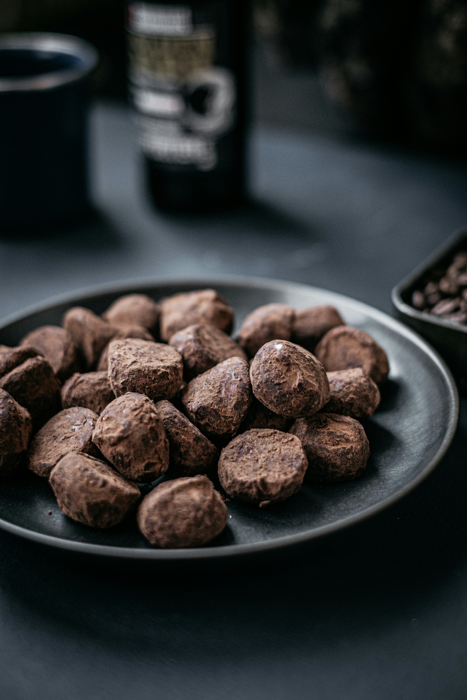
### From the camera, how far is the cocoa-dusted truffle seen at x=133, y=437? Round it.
Around 32 cm

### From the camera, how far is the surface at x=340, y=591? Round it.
Around 31 cm

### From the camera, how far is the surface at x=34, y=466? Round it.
Around 33 cm

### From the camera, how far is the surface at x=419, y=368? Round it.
Around 38 cm

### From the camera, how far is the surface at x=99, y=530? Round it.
Around 31 cm

